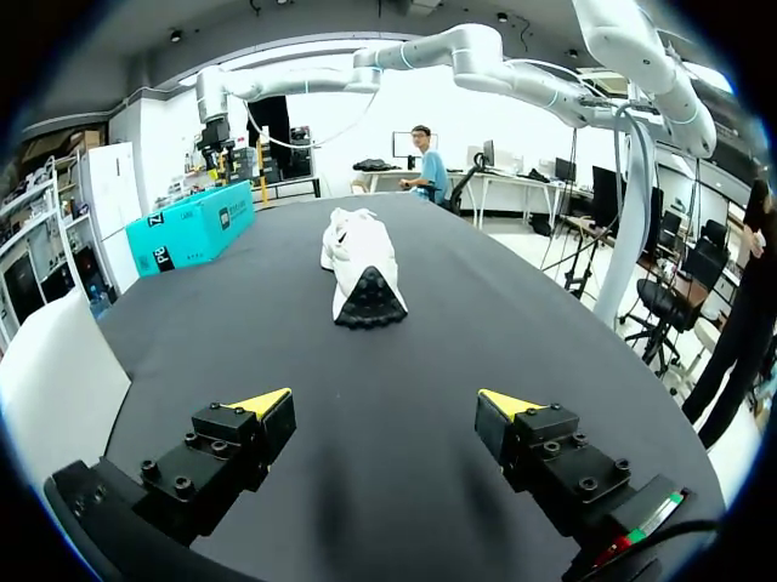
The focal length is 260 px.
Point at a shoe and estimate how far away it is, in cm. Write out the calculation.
Pixel: (357, 251)
Endpoints: (334, 272), (395, 260)
Size in pixels = sqrt((395 - 334)^2 + (272 - 260)^2) = 62 px
Real size ≈ 7.2 cm
Distance from the camera = focal length * real size / size in pixels = 260 * 7.2 / 62 = 30.2 cm
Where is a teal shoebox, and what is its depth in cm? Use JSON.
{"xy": [185, 235], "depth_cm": 46.3}
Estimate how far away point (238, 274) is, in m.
0.443
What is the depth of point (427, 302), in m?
0.350
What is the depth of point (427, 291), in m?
0.374
